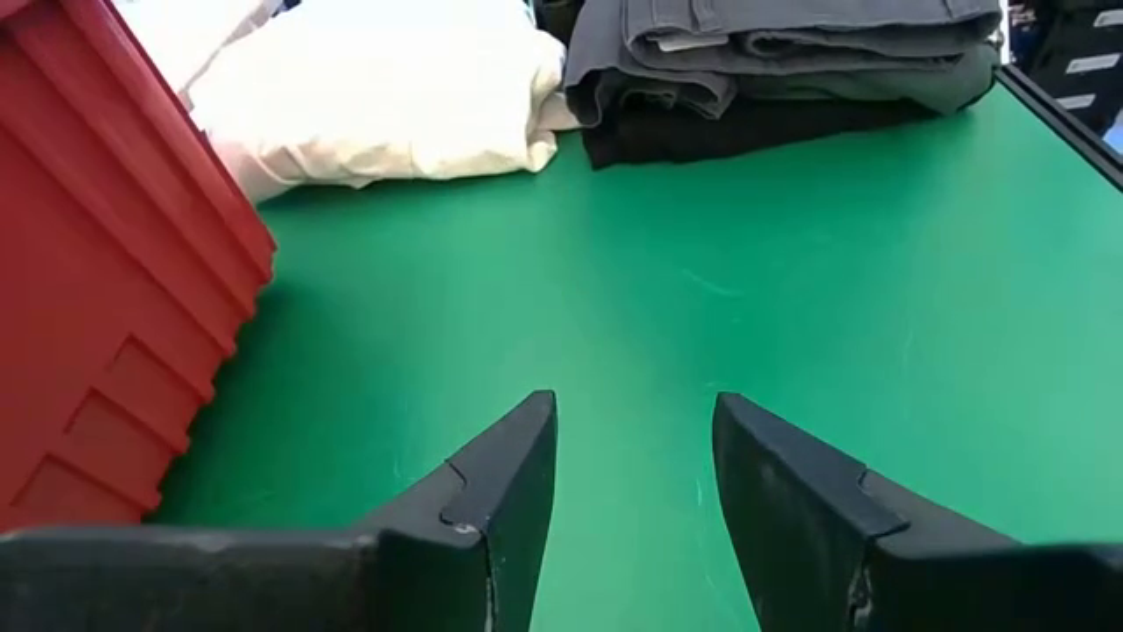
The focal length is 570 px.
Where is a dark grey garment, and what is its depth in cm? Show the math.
Position in the image: (793, 35)
Edge pixels: (625, 37), (985, 37)
Size in pixels = 985 - 625 = 360 px
True size: about 24.1 cm
Distance from the camera = focal length * true size / size in pixels = 570 * 24.1 / 360 = 38.2 cm
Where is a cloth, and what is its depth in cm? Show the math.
Position in the image: (653, 134)
Edge pixels: (583, 135), (933, 113)
Size in pixels = sqrt((933 - 583)^2 + (135 - 113)^2) = 351 px
True size: about 27.8 cm
Distance from the camera = focal length * true size / size in pixels = 570 * 27.8 / 351 = 45.1 cm
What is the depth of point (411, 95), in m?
0.45
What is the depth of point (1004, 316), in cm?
31.4
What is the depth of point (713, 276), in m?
0.37
